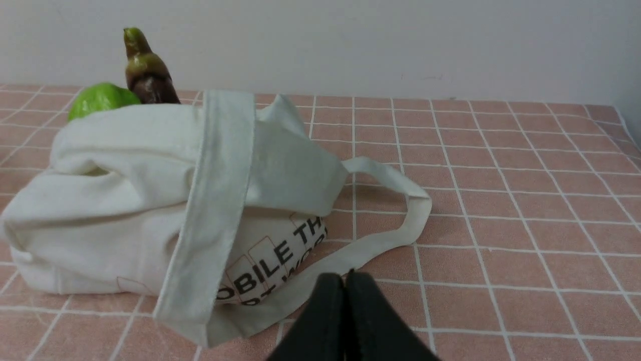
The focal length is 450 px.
Operator: How far off is the spot at pixel 428,116 from whoever took this picture?
(1) 314 millimetres
(2) 940 millimetres
(3) 1626 millimetres
(4) 544 millimetres
Robot: (4)
Operator: How far off is the spot at pixel 375,115 from whoever took this picture?
(1) 336 millimetres
(2) 209 millimetres
(3) 542 millimetres
(4) 875 millimetres
Robot: (3)
Operator: How far off is the spot at pixel 431,124 from whoever took this picture?
(1) 528 millimetres
(2) 2784 millimetres
(3) 1600 millimetres
(4) 919 millimetres
Robot: (1)
Operator: How far off is the spot at pixel 53,308 from whoever took this picture?
(1) 303 millimetres
(2) 461 millimetres
(3) 130 millimetres
(4) 199 millimetres
Robot: (1)
Operator: How far off is the spot at pixel 369,18 from whoever took this picture?
(1) 516 millimetres
(2) 271 millimetres
Robot: (1)
